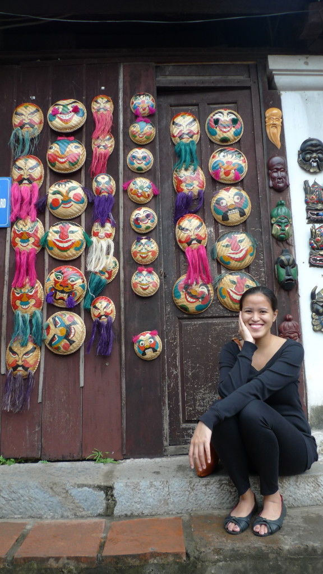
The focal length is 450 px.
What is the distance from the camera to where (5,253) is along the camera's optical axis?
2.70m

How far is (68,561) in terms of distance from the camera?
63.7 inches

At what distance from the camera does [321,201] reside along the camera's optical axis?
2750 millimetres

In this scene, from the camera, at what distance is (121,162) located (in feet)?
9.13

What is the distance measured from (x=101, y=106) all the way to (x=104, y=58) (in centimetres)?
34

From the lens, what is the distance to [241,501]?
5.98 ft

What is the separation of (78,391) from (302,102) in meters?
2.25

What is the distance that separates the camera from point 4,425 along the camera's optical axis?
8.28 feet

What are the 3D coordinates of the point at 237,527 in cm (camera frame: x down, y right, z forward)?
(92, 29, 173)

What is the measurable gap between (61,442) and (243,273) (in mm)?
1413

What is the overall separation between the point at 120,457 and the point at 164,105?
2.19m

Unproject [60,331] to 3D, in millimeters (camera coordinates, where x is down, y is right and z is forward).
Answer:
(248, -570, 2562)

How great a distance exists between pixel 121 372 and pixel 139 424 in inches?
11.8

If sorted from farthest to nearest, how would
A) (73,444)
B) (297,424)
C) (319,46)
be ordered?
1. (319,46)
2. (73,444)
3. (297,424)

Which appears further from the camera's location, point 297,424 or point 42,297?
point 42,297

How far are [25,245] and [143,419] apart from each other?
121cm

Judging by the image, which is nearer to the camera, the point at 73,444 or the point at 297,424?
the point at 297,424

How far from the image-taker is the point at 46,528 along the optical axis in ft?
6.21

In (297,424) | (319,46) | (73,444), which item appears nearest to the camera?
(297,424)

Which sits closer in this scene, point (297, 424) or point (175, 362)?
point (297, 424)

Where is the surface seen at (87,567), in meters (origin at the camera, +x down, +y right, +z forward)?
(0.99, -0.26, 1.61)

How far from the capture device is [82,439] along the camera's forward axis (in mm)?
2500

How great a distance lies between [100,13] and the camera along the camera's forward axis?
108 inches
